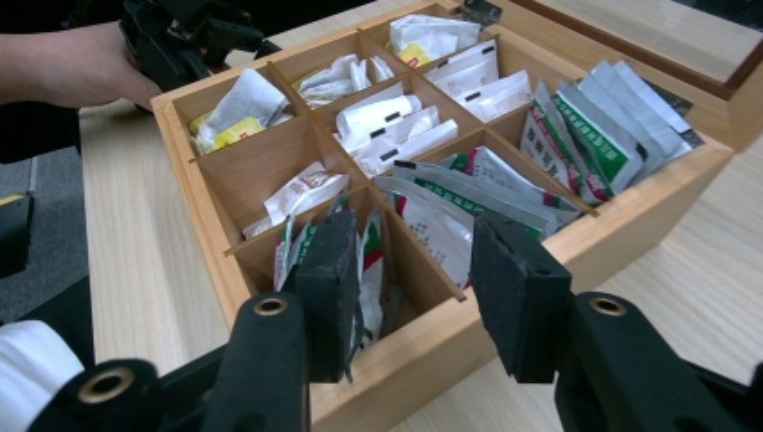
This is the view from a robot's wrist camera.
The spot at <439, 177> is 81mm above the table.
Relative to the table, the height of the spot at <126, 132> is 0mm.
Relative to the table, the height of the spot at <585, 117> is 81mm.
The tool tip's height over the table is 116mm.
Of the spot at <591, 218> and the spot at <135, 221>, the spot at <135, 221> is lower.
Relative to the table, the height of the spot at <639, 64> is 86mm.
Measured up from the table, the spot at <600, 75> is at 86mm.
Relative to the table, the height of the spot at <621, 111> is 88mm.
